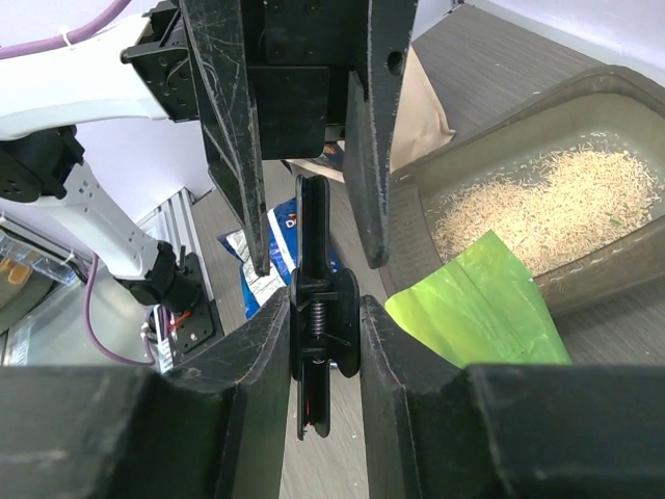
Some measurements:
**How far do you reckon the black clip at [324, 359] is from point [246, 133]?**
~3.4 inches

**How far do you reckon point [542, 204] is from point [450, 40]?**
~16.7 inches

**How far do you reckon point [159, 130] is from point [7, 204]?**
~12.5 inches

**How far do you reckon point [310, 463] is from point [610, 164]?**
~20.4 inches

